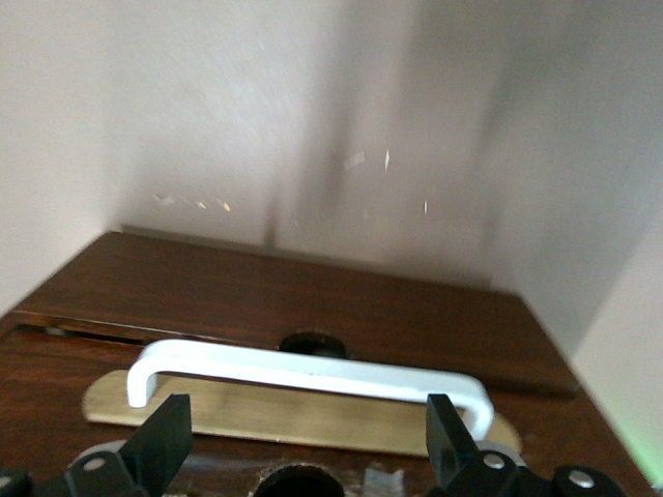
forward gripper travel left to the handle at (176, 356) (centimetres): 0.9
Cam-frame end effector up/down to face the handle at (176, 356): up
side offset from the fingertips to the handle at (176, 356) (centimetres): 5.8 to the left
